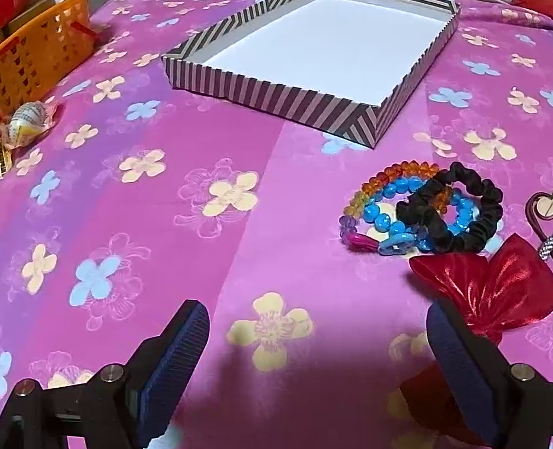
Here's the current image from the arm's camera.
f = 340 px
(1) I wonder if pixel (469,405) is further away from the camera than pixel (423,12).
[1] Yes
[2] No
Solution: 2
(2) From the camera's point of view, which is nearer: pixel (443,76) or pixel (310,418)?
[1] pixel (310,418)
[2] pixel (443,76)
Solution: 1
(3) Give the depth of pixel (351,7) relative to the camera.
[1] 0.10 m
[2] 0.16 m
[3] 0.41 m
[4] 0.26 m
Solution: 3
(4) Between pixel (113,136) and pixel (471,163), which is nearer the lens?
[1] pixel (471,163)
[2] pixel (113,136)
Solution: 1
